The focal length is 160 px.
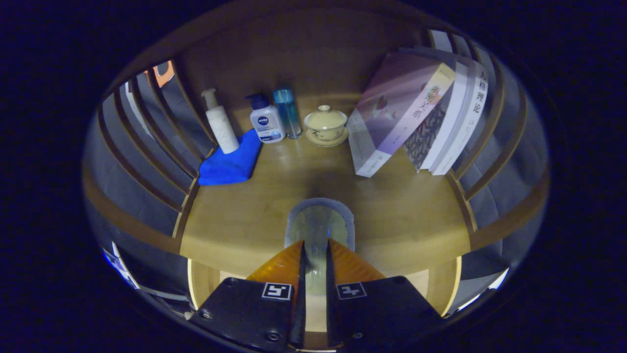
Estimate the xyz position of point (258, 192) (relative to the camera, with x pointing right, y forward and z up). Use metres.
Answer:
(-0.101, 0.257, -0.026)

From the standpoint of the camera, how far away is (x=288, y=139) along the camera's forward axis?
1.125ft

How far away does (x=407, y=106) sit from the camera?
143 millimetres

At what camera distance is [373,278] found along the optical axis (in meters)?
0.073

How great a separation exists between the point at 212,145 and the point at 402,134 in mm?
419

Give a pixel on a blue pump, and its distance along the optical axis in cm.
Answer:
[266, 120], 27.9 cm

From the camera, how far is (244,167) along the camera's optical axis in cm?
27.7

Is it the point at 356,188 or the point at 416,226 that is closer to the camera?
the point at 416,226

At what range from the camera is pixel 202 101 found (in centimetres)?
23.9

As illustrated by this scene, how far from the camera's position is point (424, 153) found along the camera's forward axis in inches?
8.39

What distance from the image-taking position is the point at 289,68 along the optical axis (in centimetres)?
21.6

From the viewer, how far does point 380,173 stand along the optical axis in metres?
0.255

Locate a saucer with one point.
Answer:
[327,143]

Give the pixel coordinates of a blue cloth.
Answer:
(229, 162)

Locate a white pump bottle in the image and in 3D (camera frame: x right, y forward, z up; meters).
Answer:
(220,125), at (-0.206, 0.268, 0.131)

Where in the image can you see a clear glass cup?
(319,223)

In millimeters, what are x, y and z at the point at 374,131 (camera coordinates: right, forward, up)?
(83, 213, 80)

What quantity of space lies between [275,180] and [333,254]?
0.638ft

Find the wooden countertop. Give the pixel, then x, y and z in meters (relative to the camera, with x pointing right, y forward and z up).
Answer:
[401, 215], at (0.122, 0.201, -0.062)

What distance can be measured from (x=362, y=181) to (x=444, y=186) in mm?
161

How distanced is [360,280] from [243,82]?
37.3cm

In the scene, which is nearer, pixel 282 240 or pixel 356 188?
pixel 282 240

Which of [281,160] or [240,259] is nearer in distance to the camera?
[240,259]
